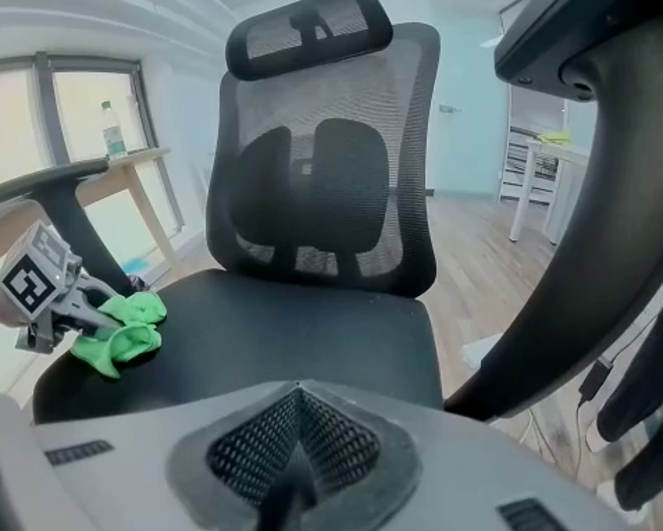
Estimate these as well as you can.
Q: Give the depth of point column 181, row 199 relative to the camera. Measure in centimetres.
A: The camera is 174.6 cm from point column 181, row 199.
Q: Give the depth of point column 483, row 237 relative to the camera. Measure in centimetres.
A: The camera is 148.9 cm from point column 483, row 237.
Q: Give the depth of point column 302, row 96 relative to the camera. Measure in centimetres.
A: The camera is 35.9 cm from point column 302, row 96.
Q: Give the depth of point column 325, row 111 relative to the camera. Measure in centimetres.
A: The camera is 34.9 cm from point column 325, row 111.
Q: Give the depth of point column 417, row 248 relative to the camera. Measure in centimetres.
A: The camera is 32.5 cm from point column 417, row 248.
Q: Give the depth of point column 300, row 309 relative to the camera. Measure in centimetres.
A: The camera is 30.3 cm from point column 300, row 309.
